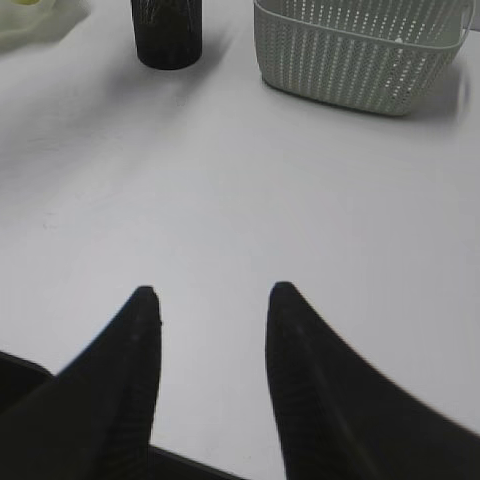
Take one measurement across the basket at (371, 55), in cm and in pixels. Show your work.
True size ≈ 18.2 cm
Opposite edges: (257, 58), (453, 58)
Size in the image = 453 − 257 = 196 px
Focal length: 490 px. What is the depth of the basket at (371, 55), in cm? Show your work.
Distance from the camera = focal length × true size / size in the image = 490 × 18.2 / 196 = 45.5 cm
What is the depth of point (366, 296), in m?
0.372
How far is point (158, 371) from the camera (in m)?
0.115
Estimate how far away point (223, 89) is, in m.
0.523
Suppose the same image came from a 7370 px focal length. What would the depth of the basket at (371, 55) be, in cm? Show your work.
Distance from the camera = focal length × true size / size in the image = 7370 × 18.2 / 196 = 684.4 cm
